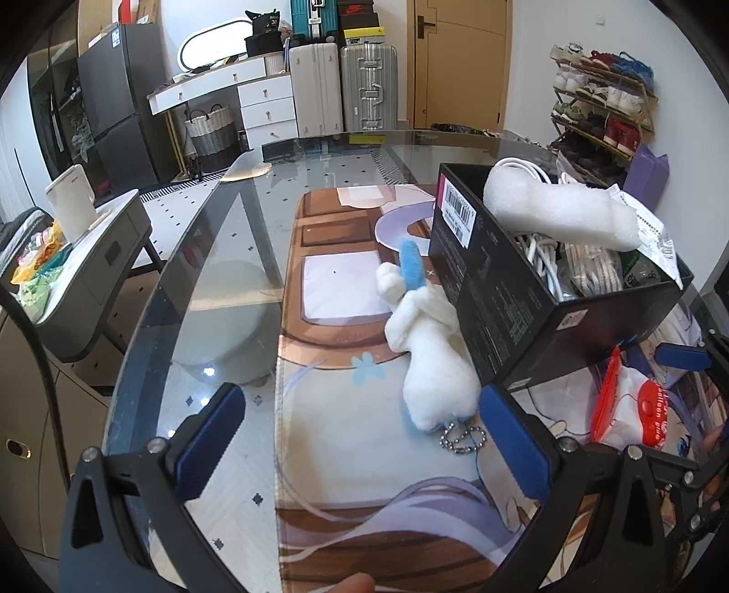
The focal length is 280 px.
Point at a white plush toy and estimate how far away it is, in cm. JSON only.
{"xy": [441, 387], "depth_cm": 11.4}
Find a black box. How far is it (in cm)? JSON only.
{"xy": [525, 338], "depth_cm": 9.3}
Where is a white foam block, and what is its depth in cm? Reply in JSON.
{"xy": [573, 213], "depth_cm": 9.7}
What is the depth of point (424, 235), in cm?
22.3
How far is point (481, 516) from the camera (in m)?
0.089
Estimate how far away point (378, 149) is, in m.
0.400
